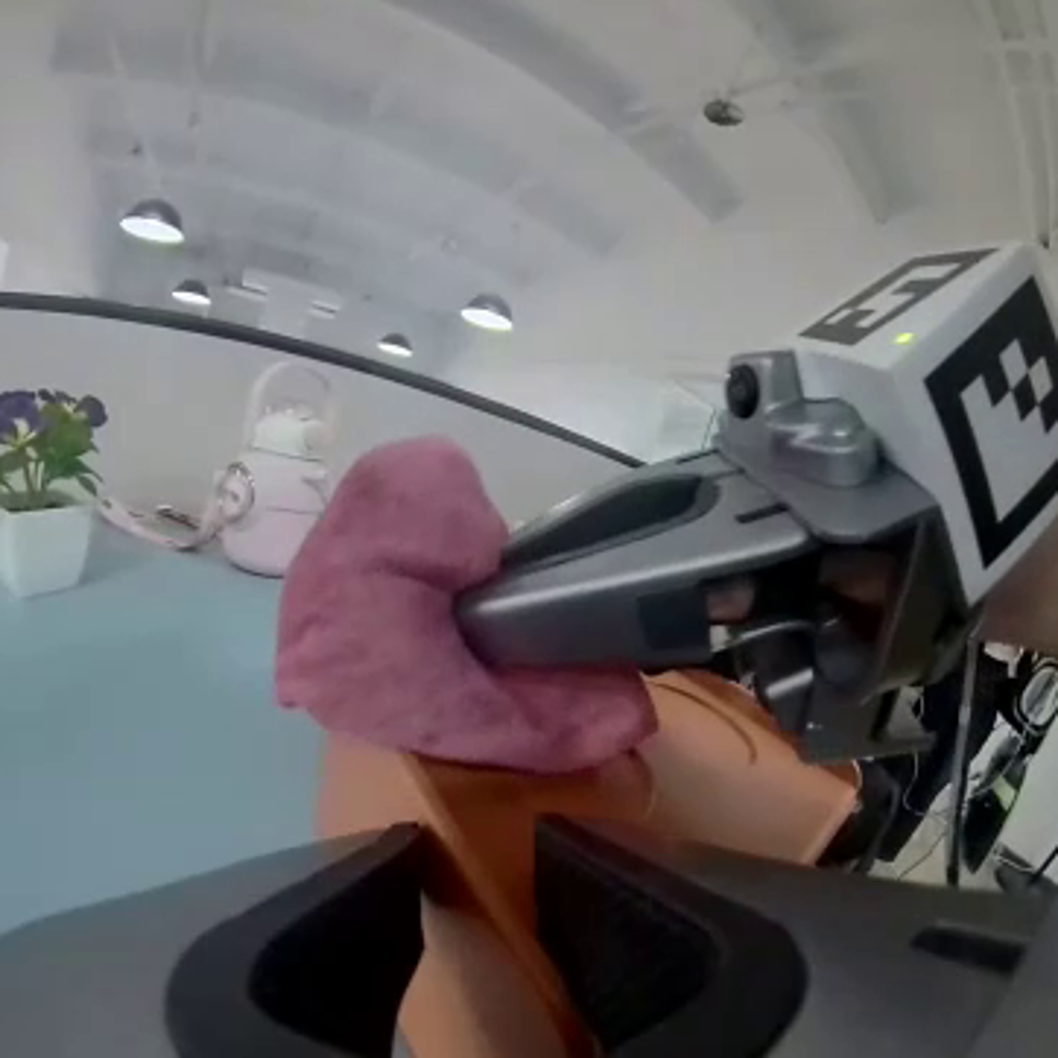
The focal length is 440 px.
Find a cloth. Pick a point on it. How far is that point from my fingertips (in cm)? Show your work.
Where the fingertips would meet: at (497, 793), depth ≈ 11.0 cm
Cloth: at (378, 661), depth ≈ 11.3 cm
Ahead = object depth - fingertip depth = 11.3 - 11.0 = 0.3 cm
Right of the fingertips ≈ -3.1 cm
Down from the fingertips ≈ -3.5 cm
Distance = sqrt(ahead^2 + right^2 + down^2) = sqrt(0.3^2 + (-3.1)^2 + (-3.5)^2) = 4.7 cm
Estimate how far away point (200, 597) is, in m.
0.337
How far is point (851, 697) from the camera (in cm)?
10.5
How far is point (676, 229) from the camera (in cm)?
308.6
